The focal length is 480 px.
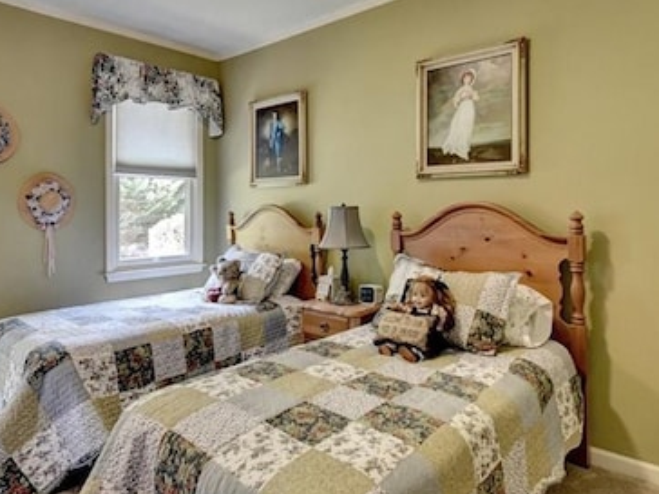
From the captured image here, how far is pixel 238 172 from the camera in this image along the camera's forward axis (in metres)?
4.21

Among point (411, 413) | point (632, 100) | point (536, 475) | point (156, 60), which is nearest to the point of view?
point (411, 413)

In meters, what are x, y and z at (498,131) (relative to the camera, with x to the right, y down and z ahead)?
(0.95, -0.67, 2.80)

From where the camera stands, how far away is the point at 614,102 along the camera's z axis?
8.12ft

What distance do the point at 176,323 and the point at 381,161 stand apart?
5.60 ft

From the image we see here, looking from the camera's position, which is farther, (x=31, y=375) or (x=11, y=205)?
(x=11, y=205)

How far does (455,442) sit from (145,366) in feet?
5.19

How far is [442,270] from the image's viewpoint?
291 cm

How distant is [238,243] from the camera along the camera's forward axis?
13.5ft

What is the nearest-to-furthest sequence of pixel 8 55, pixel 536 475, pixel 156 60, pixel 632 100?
pixel 536 475
pixel 632 100
pixel 8 55
pixel 156 60

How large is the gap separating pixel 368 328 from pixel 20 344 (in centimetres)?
182

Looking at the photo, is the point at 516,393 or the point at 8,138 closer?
the point at 516,393

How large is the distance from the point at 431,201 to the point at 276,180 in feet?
4.52

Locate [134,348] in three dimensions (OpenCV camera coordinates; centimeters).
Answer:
(-101, 52, 241)

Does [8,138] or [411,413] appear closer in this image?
[411,413]

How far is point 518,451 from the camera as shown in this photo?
1.87 meters

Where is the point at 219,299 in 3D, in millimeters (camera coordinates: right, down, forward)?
(-775, 353, 3280)

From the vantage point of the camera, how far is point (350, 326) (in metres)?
2.96

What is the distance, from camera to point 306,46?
11.9 ft

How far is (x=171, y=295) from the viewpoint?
3.52 meters

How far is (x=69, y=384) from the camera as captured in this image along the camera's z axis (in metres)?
2.15

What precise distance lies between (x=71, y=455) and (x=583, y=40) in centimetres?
319

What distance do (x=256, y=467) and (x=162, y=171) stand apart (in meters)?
3.15
